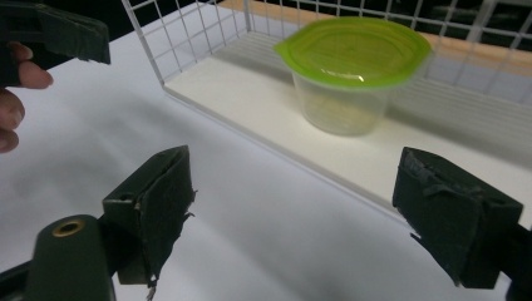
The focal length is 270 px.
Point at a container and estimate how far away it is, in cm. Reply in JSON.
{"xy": [353, 57], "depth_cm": 20.8}
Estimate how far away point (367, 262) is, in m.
0.17
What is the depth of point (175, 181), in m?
0.08
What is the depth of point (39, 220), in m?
0.22
